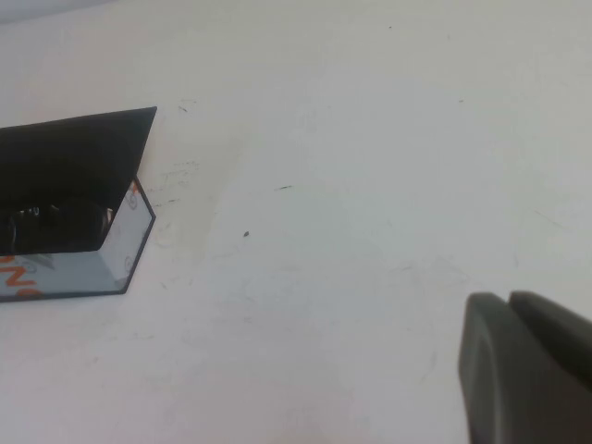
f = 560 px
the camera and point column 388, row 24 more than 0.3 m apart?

yes

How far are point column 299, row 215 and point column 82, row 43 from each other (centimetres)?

approx 43.9 cm

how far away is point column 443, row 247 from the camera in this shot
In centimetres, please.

Roughly 31.1 cm.

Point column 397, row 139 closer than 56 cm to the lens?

yes

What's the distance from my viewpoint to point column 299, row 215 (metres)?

Roughly 0.358 m from the viewpoint.

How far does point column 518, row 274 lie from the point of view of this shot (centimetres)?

I'd say 28.5 cm.

